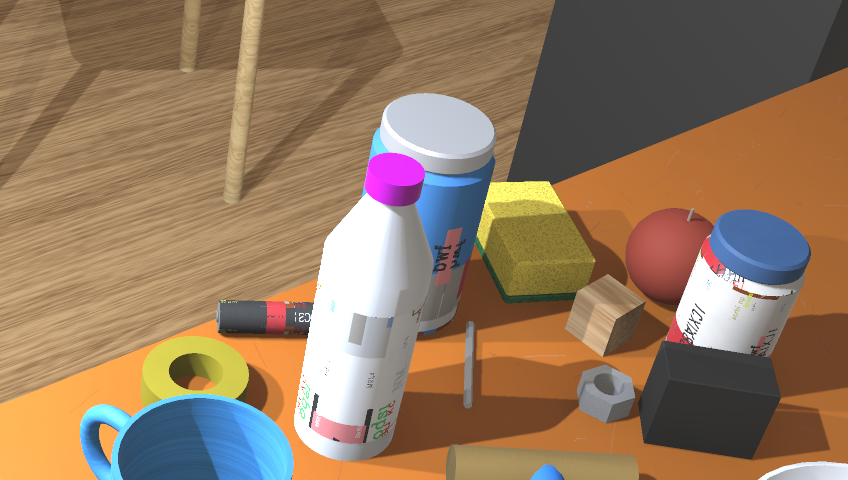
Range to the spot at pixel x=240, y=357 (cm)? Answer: 80.8 cm
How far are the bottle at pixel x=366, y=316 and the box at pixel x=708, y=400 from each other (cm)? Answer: 23.5 cm
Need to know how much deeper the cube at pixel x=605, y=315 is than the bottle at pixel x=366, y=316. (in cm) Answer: 17.0 cm
